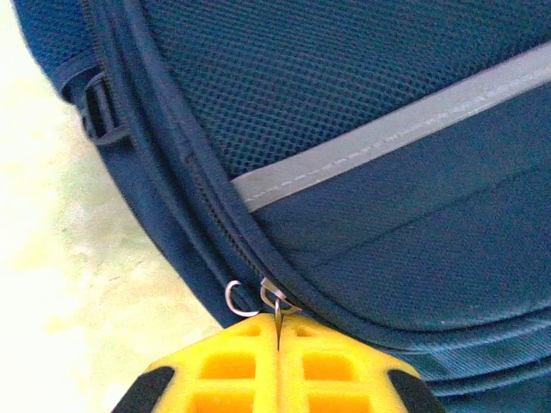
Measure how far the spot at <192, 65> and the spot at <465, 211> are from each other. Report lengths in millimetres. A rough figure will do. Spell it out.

ninety-one millimetres

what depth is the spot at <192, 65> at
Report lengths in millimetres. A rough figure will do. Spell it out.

ninety-five millimetres

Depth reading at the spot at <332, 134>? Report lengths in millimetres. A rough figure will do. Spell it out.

ninety-five millimetres

